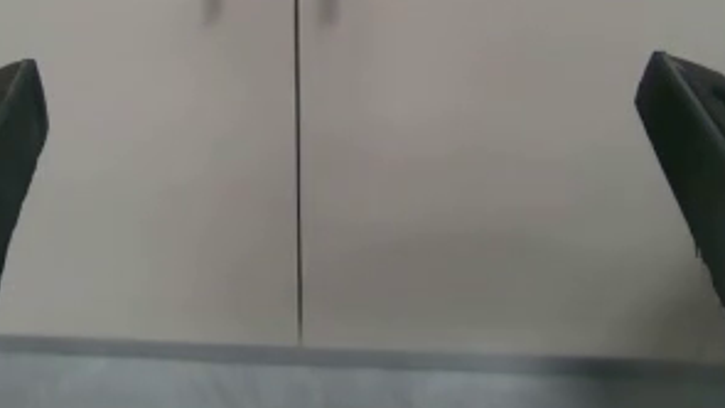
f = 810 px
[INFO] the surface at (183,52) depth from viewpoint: 55cm
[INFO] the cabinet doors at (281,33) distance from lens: 54cm
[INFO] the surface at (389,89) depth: 59cm
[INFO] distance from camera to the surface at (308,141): 62cm
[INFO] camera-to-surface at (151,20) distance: 53cm
